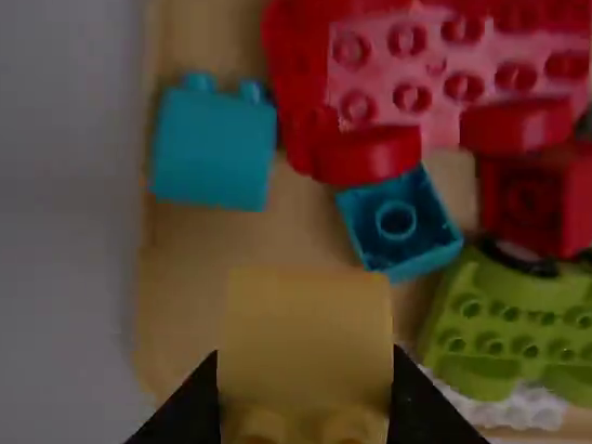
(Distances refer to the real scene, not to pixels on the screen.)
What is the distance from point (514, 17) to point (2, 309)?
20.9 centimetres

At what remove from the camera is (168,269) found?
0.163 meters

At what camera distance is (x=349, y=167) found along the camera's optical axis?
0.123 meters

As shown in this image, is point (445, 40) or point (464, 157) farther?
point (464, 157)

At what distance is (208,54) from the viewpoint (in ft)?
0.444

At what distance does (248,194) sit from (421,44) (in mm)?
64

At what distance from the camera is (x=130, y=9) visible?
0.131 m

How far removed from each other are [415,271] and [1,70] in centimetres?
15.2

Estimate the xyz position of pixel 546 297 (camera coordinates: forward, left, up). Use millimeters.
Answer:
(150, -90, -27)

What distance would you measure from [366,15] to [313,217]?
7.2 cm

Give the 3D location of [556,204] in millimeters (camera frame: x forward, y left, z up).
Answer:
(133, -84, 6)

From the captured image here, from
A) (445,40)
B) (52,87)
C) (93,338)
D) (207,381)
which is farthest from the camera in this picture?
(93,338)

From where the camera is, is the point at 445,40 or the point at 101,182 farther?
the point at 101,182

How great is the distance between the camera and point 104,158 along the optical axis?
14.9cm

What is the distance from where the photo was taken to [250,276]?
92 millimetres

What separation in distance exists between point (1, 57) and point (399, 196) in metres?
0.137

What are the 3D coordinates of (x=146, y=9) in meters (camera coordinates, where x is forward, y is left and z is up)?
(0.131, 0.046, 0.066)

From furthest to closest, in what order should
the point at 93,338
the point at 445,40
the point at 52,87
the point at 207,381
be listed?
the point at 93,338
the point at 52,87
the point at 445,40
the point at 207,381

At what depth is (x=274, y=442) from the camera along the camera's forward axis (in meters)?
0.077

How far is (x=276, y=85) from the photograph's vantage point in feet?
0.401

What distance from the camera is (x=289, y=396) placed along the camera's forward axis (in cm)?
7.9

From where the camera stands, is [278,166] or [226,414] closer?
[226,414]

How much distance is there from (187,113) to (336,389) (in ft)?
0.274
